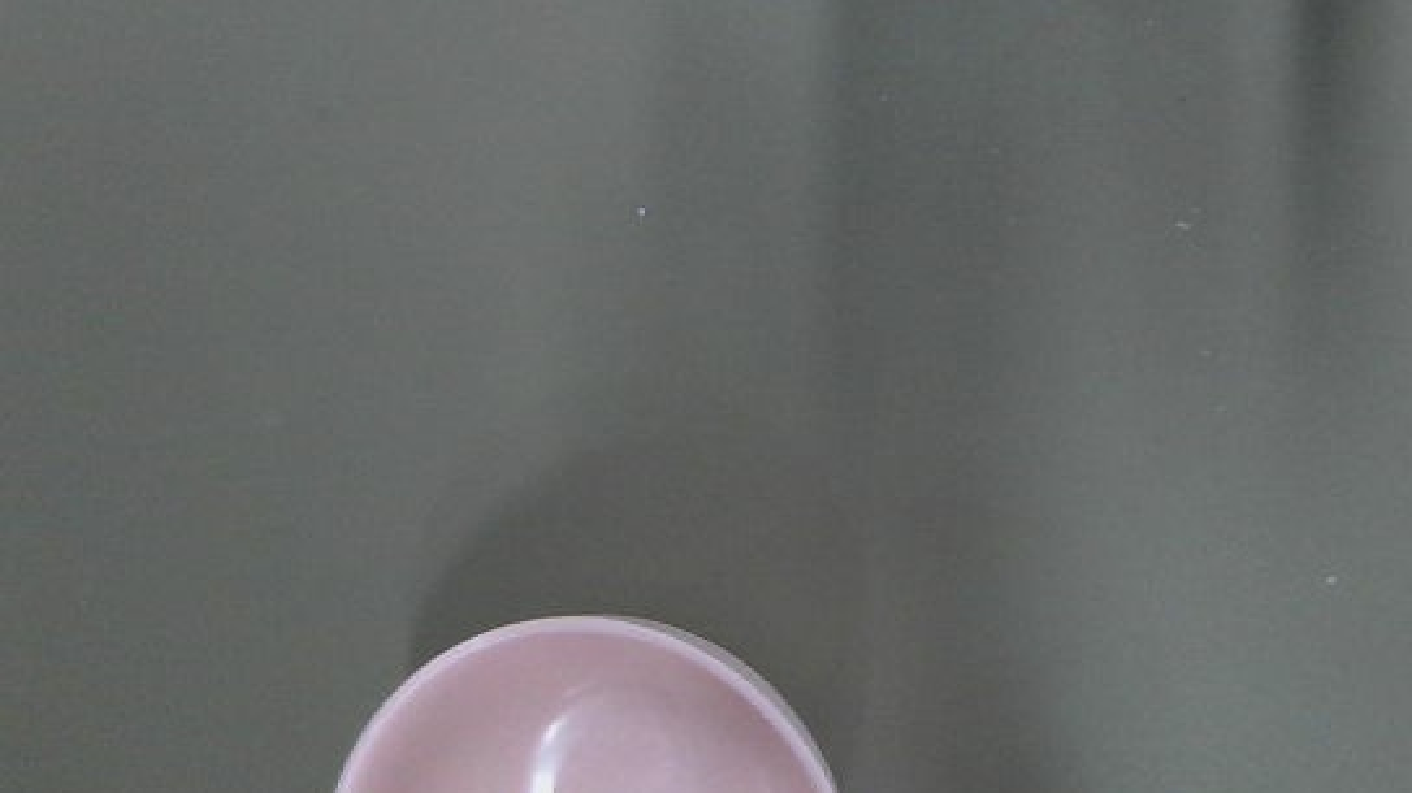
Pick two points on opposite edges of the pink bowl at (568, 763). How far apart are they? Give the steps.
True span ~ 11.6 cm
Edges: (347, 764), (823, 764)
Span in pixels = 823 - 347 = 476 px
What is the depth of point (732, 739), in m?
0.323
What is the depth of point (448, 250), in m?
0.354
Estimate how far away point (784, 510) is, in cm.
33.8
